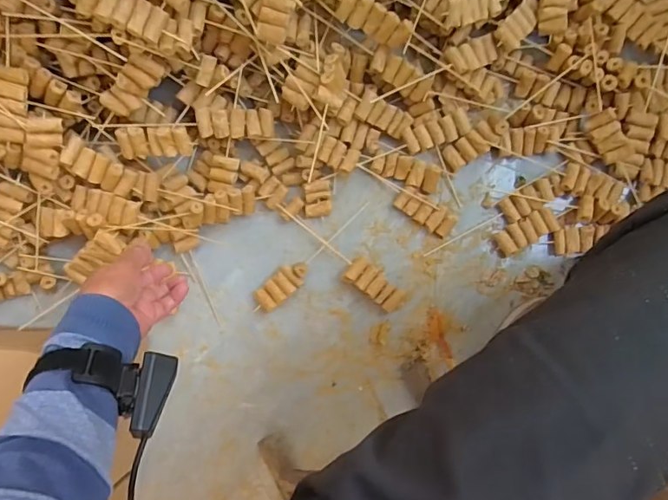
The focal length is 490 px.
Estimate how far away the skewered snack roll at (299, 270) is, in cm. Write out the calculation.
Edge pixels: (255, 310), (350, 220)
Actual span: about 19.3 cm
Span in the image = sqrt((350 - 255)^2 + (310 - 220)^2) = 131 px
Distance = focal length * actual span / span in the image = 490 * 19.3 / 131 = 72.2 cm
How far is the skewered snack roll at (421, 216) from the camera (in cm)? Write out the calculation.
Edge pixels: (398, 193), (452, 229)
Actual span: about 9.7 cm
Span in the image = sqrt((452 - 398)^2 + (229 - 193)^2) = 65 px
Distance = focal length * actual span / span in the image = 490 * 9.7 / 65 = 73.1 cm
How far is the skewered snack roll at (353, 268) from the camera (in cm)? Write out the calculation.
Edge pixels: (279, 209), (402, 303)
Actual span: about 22.4 cm
Span in the image = sqrt((402 - 279)^2 + (303 - 209)^2) = 155 px
Distance = focal length * actual span / span in the image = 490 * 22.4 / 155 = 70.8 cm
